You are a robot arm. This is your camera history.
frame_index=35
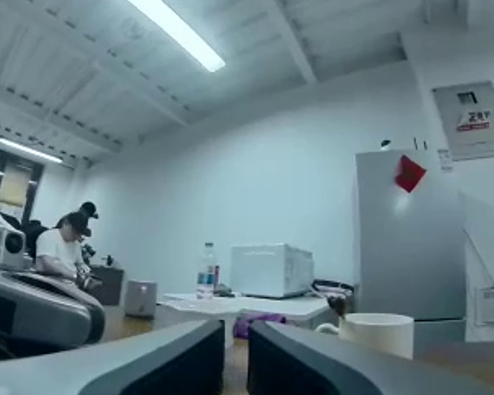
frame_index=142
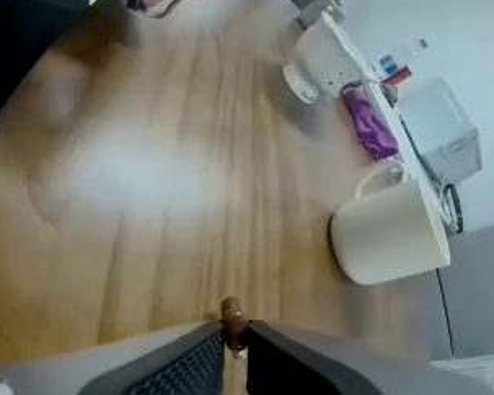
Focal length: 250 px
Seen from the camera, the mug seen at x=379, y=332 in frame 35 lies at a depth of 20 centimeters.
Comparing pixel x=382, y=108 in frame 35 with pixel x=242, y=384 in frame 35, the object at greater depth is pixel x=382, y=108 in frame 35.
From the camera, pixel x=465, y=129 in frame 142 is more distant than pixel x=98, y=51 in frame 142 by 59 centimeters.
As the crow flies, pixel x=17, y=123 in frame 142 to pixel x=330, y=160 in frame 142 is 30 centimeters.
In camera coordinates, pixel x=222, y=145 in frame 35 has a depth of 270 centimeters.
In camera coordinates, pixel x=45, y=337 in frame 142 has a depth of 7 centimeters.
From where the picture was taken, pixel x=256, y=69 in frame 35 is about 240 centimeters away.
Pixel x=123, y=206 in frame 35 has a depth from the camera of 348 centimeters.
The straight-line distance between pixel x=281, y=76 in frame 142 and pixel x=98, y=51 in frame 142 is 23 centimeters.
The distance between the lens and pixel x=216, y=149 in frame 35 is 273 centimeters.
